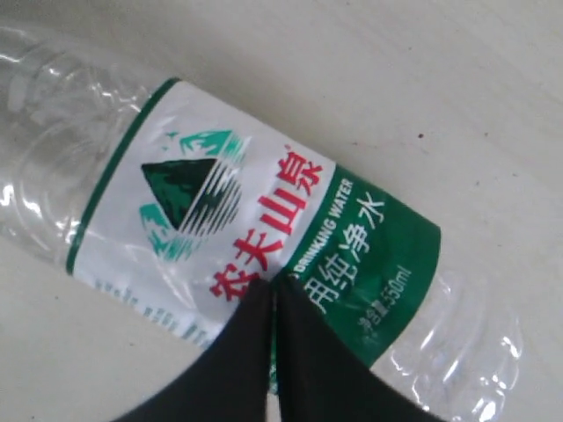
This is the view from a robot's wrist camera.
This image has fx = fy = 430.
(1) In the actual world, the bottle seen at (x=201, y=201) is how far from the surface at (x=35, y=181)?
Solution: approximately 4.9 cm
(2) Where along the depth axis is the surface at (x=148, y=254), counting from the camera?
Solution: approximately 12.1 cm
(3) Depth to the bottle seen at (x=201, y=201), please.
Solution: approximately 11.8 cm
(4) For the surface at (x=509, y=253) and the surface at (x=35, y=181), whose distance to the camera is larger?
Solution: the surface at (x=509, y=253)
